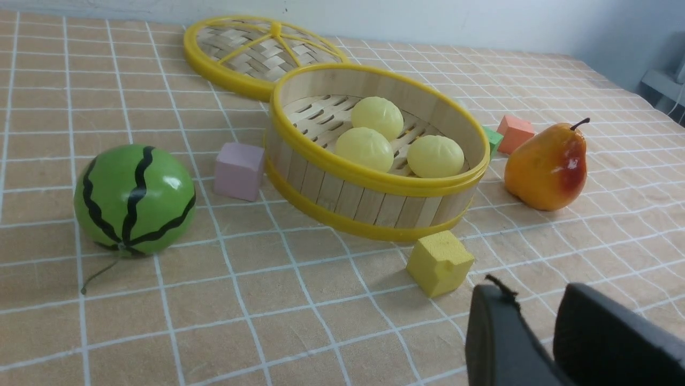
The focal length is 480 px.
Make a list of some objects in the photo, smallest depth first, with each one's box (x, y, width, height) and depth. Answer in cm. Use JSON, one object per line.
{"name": "green striped watermelon", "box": [73, 144, 123, 112], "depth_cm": 30.6}
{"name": "yellow cube", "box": [406, 231, 68, 67], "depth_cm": 37.3}
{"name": "purple cube", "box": [214, 142, 50, 60], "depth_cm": 40.5}
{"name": "orange brown pear", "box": [504, 118, 86, 93], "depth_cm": 49.7}
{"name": "bamboo steamer basket", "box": [264, 63, 226, 179], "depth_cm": 53.1}
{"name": "green cube", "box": [482, 126, 22, 33], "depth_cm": 58.6}
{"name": "woven bamboo steamer lid", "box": [184, 16, 164, 86], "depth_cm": 58.7}
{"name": "orange cube", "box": [497, 115, 38, 39], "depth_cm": 60.2}

